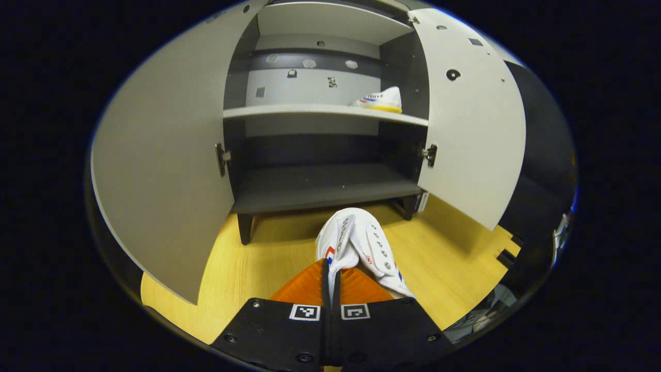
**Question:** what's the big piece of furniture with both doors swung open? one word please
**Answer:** cabinet

**Question:** Which is further off, the white shoe at x=361, y=248 or the spot at x=268, y=268?
**Answer:** the spot at x=268, y=268

**Question:** Please compare pixel x=206, y=239 and pixel x=433, y=227 and say which is nearer to the camera.
**Answer:** pixel x=206, y=239

**Question:** How far off is pixel x=272, y=181 from whoever took this picture (cm)?
**Answer:** 39.6 cm

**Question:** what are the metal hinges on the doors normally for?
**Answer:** letting the doors swing open and shut

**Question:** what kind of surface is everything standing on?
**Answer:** it's all on a light yellowish wood-look surface.

**Question:** Nearer to camera: pixel x=458, y=237, or pixel x=414, y=121?
**Answer:** pixel x=414, y=121

